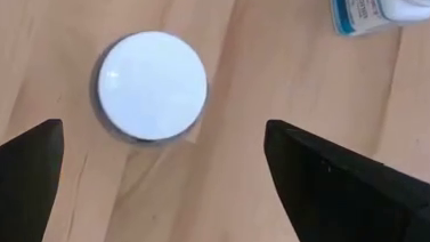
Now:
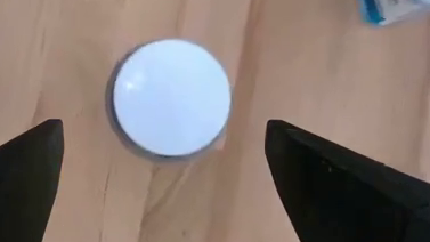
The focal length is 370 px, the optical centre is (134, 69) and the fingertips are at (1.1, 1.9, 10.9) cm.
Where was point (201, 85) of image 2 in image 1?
[180, 76]
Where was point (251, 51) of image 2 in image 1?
[230, 50]
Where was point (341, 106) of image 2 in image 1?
[311, 106]
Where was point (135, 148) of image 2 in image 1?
[115, 133]
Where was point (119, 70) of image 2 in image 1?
[104, 57]
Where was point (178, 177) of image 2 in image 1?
[153, 162]
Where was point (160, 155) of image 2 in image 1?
[138, 140]
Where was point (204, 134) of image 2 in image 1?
[181, 121]
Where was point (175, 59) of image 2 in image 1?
[158, 52]
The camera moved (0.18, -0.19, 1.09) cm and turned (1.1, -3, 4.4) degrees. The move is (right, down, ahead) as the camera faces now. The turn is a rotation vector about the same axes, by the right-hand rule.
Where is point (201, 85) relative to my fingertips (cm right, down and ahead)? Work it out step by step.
Match in image 1: (180, 76)
Lens distortion: small
Corrected for the turn = (180, 76) rotated by (-1.1, 3, -4.4) degrees = (201, 79)
Parallax in y = 79 - 85 = -6 px, too small to triangulate
Depth ≈ 15.4 cm
Right of the camera = (x - centre x) · depth / focal length = (201 - 134) · 15.4 / 370 = 2.8 cm
Down from the camera = (y - centre y) · depth / focal length = (85 - 69) · 15.4 / 370 = 0.7 cm
From the fingertips = (right, down, depth) - fingertips = (2.8, 0.7, 15.4) - (1.1, 1.9, 10.9) = (1.7, -1.2, 4.5) cm
Between the fingers? no
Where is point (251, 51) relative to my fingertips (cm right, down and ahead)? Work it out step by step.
Match in image 1: (230, 50)
Lens distortion: small
Corrected for the turn = (230, 50) rotated by (-1.1, 3, -4.4) degrees = (249, 49)
Parallax in x = 249 - 251 = -2 px, too small to triangulate
Depth ≈ 27.2 cm
Right of the camera = (x - centre x) · depth / focal length = (251 - 134) · 27.2 / 370 = 8.6 cm
Down from the camera = (y - centre y) · depth / focal length = (51 - 69) · 27.2 / 370 = -1.3 cm
From the fingertips = (right, down, depth) - fingertips = (8.6, -1.3, 27.2) - (1.1, 1.9, 10.9) = (7.5, -3.2, 16.3) cm
Between the fingers? no
